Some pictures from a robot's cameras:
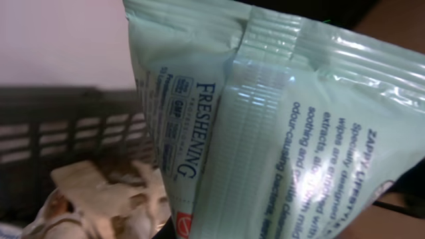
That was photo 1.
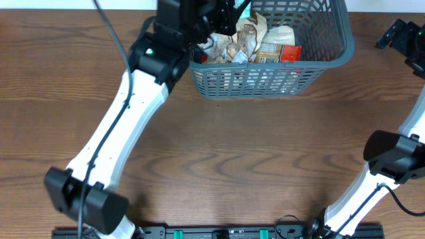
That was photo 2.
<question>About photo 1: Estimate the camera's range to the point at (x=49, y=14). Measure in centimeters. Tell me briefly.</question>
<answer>Maybe 24 centimetres.</answer>
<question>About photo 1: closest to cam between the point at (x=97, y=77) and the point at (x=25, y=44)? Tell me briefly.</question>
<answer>The closer one is the point at (x=25, y=44).</answer>
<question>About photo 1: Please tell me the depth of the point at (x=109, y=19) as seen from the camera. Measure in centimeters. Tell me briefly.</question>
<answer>Approximately 28 centimetres.</answer>
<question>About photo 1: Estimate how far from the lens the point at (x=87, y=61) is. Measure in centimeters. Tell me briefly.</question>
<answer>That's 29 centimetres.</answer>
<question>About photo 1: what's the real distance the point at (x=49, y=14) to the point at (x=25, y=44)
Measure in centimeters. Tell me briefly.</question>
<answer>About 4 centimetres apart.</answer>
